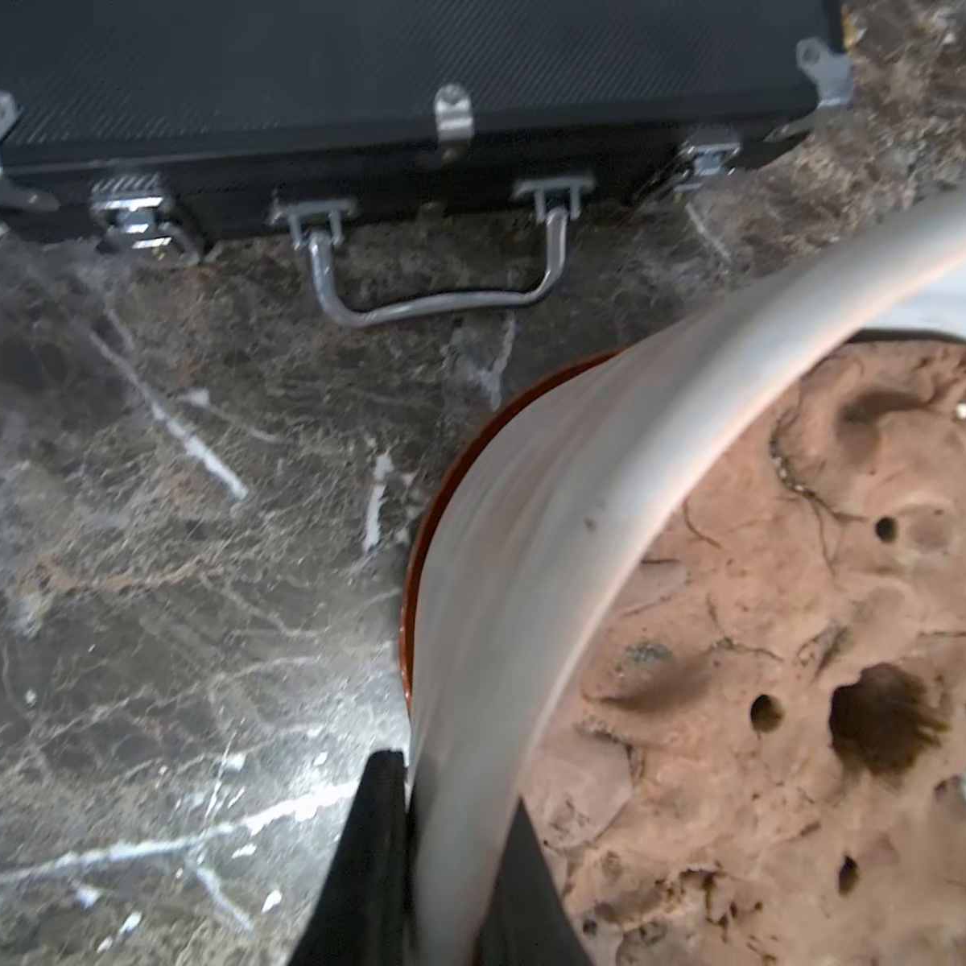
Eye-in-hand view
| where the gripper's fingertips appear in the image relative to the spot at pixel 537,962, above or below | above |
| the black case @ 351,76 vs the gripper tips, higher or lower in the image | higher |
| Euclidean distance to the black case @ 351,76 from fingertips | 18.4 cm |
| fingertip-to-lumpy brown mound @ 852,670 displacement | right: 8.5 cm, up: 0.2 cm, forward: 2.0 cm |
